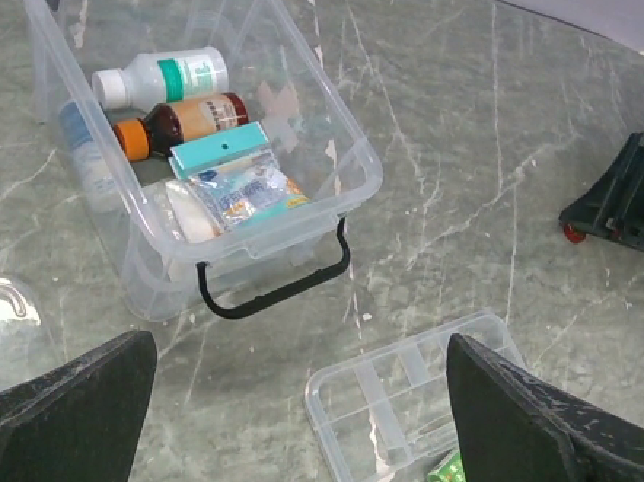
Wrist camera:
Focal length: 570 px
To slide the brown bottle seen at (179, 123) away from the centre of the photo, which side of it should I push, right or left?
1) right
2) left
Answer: 1) right
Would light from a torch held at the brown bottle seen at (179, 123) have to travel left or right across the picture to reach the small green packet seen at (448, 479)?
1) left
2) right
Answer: 2) right
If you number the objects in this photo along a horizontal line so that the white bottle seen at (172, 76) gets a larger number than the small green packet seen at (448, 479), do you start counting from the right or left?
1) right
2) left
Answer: 1) right
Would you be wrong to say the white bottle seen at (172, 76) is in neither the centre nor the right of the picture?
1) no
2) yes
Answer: 1) no
